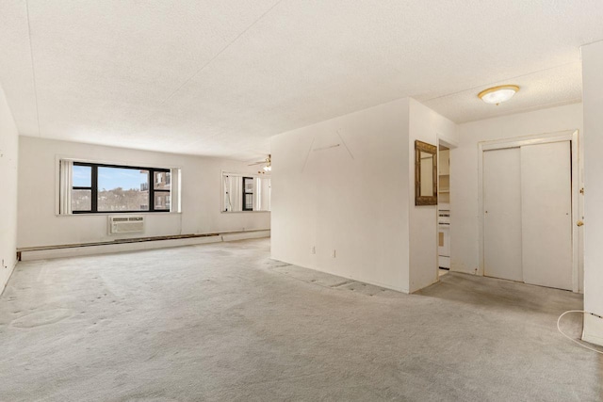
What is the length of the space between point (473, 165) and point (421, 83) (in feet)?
7.46

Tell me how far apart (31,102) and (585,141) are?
6.35 meters

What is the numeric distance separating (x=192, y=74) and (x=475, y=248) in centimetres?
486

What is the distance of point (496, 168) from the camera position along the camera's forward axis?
4703 millimetres

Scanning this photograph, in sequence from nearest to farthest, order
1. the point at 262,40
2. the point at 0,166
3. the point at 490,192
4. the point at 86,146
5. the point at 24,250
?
the point at 262,40 < the point at 0,166 < the point at 490,192 < the point at 24,250 < the point at 86,146

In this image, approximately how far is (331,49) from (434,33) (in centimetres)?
84

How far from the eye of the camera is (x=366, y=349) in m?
2.30

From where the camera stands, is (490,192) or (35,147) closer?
(490,192)

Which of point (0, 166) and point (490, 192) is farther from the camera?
point (490, 192)

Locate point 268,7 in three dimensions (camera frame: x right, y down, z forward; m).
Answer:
(-0.23, -1.34, 2.00)

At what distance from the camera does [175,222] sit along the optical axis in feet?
27.0

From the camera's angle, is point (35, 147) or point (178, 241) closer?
point (35, 147)

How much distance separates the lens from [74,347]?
232 centimetres

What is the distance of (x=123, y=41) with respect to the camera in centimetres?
243

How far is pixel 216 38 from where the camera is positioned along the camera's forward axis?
2373mm

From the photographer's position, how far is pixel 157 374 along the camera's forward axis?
77.1 inches

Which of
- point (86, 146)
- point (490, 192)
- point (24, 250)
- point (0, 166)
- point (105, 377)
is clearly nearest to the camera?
point (105, 377)

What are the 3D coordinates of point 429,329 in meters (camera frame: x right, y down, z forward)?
(1.19, 1.19, 2.70)

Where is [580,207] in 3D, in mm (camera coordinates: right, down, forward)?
(3697, 87, 3840)

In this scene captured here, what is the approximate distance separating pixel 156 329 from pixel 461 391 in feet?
8.17

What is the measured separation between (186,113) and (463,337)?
177 inches

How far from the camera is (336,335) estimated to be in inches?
100

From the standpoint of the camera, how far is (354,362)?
2107 millimetres
